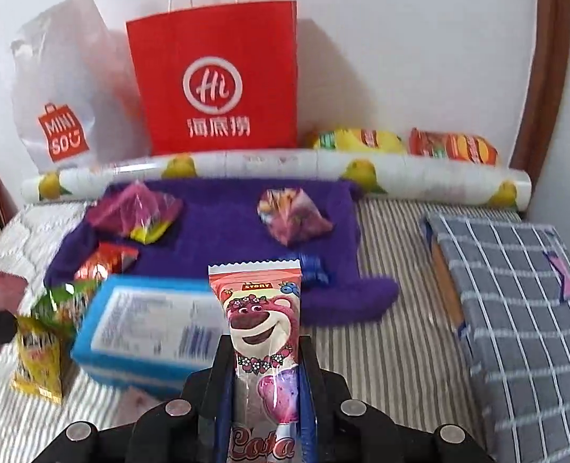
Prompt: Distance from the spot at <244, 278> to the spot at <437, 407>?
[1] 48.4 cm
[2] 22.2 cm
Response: 2

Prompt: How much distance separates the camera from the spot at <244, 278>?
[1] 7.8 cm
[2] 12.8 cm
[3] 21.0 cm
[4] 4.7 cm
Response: 2

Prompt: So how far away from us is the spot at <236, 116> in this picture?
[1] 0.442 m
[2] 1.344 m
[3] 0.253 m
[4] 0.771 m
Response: 1

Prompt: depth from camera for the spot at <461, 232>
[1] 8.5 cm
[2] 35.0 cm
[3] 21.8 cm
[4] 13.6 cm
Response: 2

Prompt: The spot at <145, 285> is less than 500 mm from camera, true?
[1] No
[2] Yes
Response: 2

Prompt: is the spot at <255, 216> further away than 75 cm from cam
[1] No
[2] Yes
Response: 1

